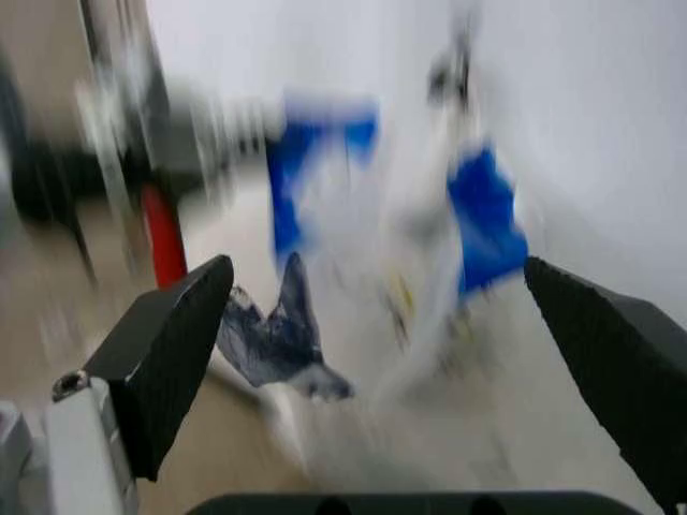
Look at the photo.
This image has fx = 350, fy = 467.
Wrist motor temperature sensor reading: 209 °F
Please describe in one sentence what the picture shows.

The picture shows two black gripper fingers in front of a blurred, white, bag-like object with blue patches, with a dark, shiny, crumpled item near the left finger.

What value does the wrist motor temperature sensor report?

The wrist motor temperature sensor reports 209 °F.

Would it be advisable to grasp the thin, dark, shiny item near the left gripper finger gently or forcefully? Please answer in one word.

Gently

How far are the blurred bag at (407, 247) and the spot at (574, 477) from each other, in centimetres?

Around 34.1 centimetres.

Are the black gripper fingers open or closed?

The gripper fingers are open.

